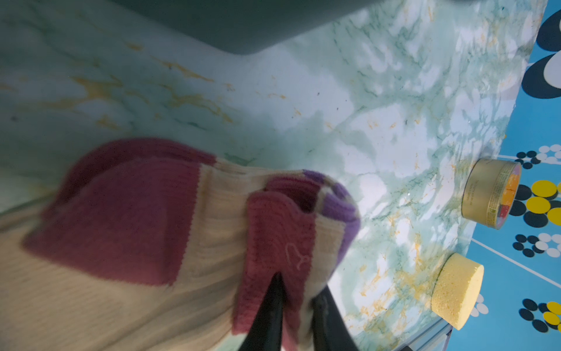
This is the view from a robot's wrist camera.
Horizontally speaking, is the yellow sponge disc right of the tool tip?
Yes
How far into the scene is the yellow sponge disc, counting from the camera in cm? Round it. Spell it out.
Twenty-nine centimetres
